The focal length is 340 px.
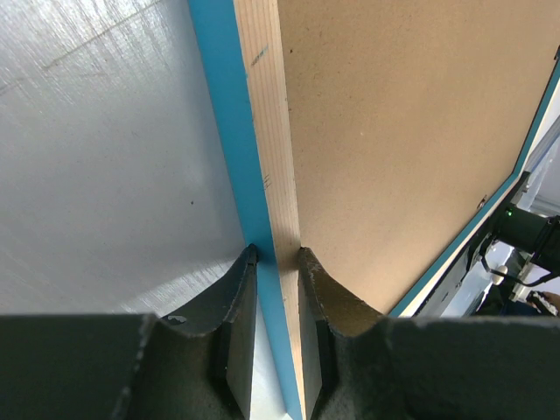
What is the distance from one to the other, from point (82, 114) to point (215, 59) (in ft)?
0.124

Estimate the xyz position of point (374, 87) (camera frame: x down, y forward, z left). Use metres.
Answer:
(-0.056, 0.150, -0.041)

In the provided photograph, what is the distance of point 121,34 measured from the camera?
0.083 m

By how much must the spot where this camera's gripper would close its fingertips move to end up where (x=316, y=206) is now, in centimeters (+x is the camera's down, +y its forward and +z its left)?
(-2.2, 1.1, -1.8)

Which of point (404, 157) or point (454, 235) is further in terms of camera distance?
point (454, 235)

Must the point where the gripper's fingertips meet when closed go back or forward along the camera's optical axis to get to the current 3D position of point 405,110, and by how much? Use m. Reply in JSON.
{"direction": "forward", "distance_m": 0.029}

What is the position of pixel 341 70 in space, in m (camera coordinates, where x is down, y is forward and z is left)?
(-0.055, 0.130, -0.023)

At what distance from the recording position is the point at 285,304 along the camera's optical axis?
0.163 metres

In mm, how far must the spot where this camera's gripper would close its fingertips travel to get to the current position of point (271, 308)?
38

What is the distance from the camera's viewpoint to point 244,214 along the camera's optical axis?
13.6 centimetres

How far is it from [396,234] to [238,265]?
0.164 metres

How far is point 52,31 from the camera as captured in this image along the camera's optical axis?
2.90 inches

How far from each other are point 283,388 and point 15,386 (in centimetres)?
23.9

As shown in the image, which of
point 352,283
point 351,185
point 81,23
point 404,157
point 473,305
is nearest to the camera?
point 81,23

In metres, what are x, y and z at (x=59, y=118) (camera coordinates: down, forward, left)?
(-0.023, 0.082, 0.054)

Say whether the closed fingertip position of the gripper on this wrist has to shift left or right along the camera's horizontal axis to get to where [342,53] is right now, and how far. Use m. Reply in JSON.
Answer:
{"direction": "right", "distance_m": 0.024}

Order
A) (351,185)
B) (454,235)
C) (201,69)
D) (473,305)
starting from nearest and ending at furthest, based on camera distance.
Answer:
(201,69) → (351,185) → (454,235) → (473,305)

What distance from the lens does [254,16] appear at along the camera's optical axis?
8.6 centimetres

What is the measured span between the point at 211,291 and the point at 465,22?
0.641ft

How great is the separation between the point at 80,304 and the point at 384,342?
0.106 meters

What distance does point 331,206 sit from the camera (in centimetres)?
17.0

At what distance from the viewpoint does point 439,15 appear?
16.3cm

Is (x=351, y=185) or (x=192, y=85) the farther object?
(x=351, y=185)

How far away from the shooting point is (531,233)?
528 millimetres

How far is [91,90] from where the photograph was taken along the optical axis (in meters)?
0.084

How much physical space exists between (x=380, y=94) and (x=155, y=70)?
103 millimetres
